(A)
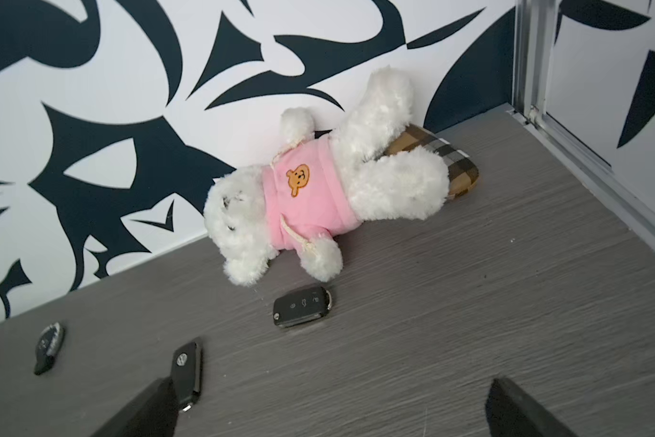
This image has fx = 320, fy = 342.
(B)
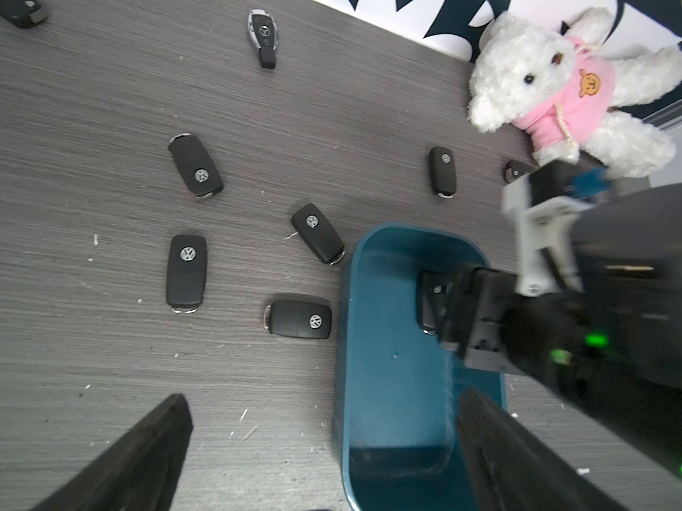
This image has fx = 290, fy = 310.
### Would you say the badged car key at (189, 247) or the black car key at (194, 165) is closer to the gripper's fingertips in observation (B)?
The badged car key

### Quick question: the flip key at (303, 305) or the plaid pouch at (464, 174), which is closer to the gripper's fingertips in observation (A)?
The flip key

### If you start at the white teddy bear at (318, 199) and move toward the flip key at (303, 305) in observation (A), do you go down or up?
Down

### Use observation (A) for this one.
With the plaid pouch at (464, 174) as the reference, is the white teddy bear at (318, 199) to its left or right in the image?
Left

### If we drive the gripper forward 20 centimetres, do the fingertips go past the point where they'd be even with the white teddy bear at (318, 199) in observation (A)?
No

